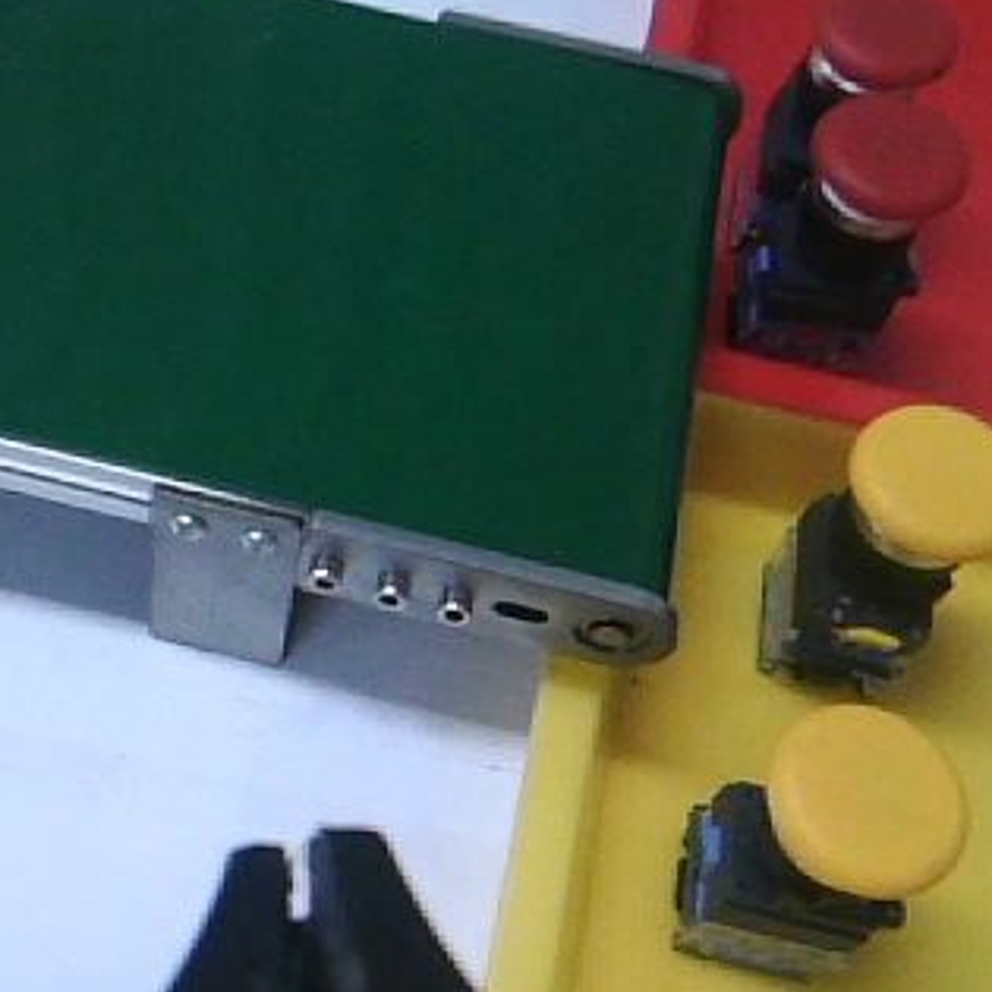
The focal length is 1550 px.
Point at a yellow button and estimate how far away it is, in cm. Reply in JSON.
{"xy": [864, 801], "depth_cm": 29.0}
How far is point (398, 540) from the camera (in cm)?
31.8
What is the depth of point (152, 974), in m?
0.341
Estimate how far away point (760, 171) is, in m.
0.433
